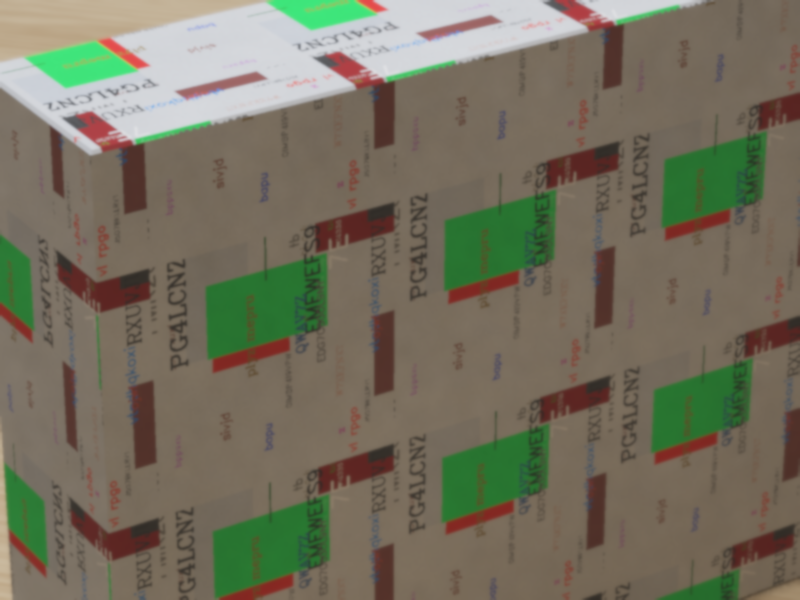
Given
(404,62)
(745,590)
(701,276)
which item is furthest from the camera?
(745,590)

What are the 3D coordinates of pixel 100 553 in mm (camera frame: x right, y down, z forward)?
(-68, 58, 703)

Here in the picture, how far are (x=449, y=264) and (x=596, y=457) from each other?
0.262ft

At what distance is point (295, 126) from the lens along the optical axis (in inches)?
26.77

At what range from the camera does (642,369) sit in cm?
76.9

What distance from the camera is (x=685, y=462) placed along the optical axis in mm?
791

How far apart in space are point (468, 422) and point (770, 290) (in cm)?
9.3

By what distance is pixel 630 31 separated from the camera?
2.371ft

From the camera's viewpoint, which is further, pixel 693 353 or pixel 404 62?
pixel 693 353

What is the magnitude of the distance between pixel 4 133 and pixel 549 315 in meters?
0.14

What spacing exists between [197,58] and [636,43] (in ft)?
0.34

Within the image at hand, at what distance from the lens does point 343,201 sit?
27.39 inches

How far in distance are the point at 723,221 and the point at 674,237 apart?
0.60 inches

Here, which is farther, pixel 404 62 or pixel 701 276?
pixel 701 276

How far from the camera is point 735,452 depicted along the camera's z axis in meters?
0.80

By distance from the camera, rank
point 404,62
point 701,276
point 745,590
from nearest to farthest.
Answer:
point 404,62, point 701,276, point 745,590

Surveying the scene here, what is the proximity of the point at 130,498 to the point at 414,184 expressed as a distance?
96 millimetres

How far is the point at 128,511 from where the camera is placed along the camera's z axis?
2.287 feet

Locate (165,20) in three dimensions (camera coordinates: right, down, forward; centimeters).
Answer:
(-9.1, -10.8, 118.9)

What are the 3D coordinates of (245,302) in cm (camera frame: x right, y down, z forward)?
(-3.5, 0.1, 69.2)

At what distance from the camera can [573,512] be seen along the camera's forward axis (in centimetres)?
77.5

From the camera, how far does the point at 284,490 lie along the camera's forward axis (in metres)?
0.72
